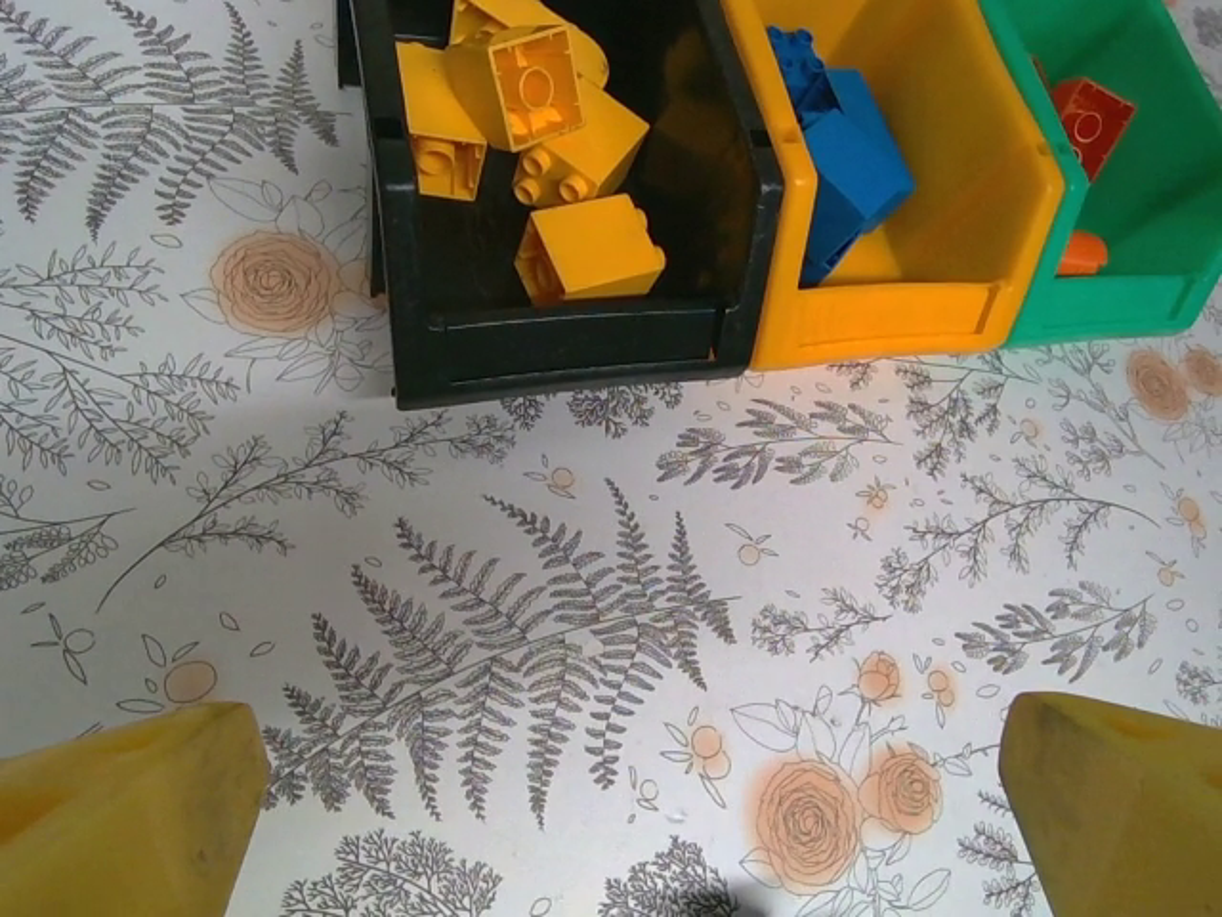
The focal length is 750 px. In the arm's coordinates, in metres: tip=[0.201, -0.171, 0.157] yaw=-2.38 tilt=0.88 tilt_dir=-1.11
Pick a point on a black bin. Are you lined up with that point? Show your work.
Black bin: at (556, 346)
Spot straight below the gripper: (469, 745)
Gap right in the picture ≈ 0.014 m
Gap up in the picture ≈ 0.115 m
Picture right, in the arm's axes = (cos(yaw), sin(yaw)) = (cos(-2.38), sin(-2.38)) = (-0.724, -0.690)
Picture up, in the arm's axes = (-sin(yaw), cos(yaw)) = (0.690, -0.724)
Move = gap right × picture right + gap up × picture up = 0.014 × (-0.724, -0.690) + 0.115 × (0.690, -0.724) = (0.069, -0.093) m
Goal = tip + move = (0.201, -0.171) + (0.069, -0.093) = (0.270, -0.264) m
Distance to move = √(0.069² + (-0.093)²) = 0.116 m
Lined up (within 0.02 m)? 0.116 ≥ 0.02, so no
